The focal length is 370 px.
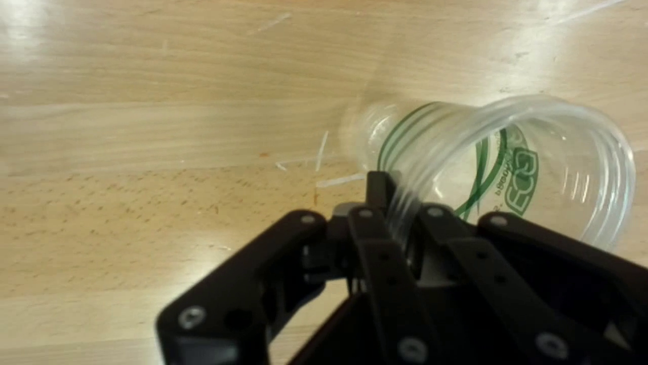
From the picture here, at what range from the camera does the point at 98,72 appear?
8.56 inches

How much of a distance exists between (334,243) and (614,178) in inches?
5.23

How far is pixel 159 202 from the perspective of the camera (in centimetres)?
24.0

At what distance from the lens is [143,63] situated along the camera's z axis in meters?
0.218

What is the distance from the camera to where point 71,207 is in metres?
0.236

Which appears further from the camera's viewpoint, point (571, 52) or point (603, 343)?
point (571, 52)

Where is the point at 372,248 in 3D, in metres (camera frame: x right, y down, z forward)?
(0.013, 0.017, 0.099)

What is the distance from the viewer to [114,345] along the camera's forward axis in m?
0.271

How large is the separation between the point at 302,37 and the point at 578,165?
0.159 meters

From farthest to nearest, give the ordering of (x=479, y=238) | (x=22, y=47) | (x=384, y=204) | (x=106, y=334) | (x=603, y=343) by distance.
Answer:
(x=106, y=334) > (x=22, y=47) > (x=384, y=204) > (x=479, y=238) > (x=603, y=343)

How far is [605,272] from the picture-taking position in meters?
0.098

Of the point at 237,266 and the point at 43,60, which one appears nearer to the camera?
the point at 237,266

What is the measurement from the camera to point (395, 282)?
0.284ft

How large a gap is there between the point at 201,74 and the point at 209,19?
0.102ft

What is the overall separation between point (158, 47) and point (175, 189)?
8.6cm

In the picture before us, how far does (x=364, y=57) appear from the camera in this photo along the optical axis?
22.5 centimetres

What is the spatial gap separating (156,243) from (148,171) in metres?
0.049

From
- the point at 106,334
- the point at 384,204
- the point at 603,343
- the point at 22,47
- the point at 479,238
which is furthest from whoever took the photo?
the point at 106,334

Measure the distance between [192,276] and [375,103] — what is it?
17.0 centimetres

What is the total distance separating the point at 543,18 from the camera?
0.228 metres

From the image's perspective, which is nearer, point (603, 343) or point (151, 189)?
point (603, 343)

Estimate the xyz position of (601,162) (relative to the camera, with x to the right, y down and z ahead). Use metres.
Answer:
(0.121, -0.009, 0.163)

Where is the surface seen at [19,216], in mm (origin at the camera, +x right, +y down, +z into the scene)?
(-193, 20, 236)
